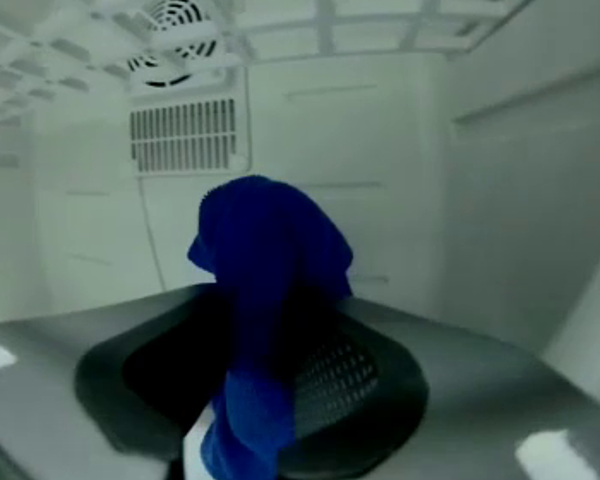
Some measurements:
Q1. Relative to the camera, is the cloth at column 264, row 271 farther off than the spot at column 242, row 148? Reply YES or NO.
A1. NO

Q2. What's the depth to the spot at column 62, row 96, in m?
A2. approximately 0.150 m

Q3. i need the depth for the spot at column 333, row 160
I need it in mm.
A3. approximately 154 mm

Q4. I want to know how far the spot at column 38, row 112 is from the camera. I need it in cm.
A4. approximately 15.6 cm

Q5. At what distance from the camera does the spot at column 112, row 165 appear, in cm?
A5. approximately 16.9 cm

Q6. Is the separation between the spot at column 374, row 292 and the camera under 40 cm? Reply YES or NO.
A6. YES

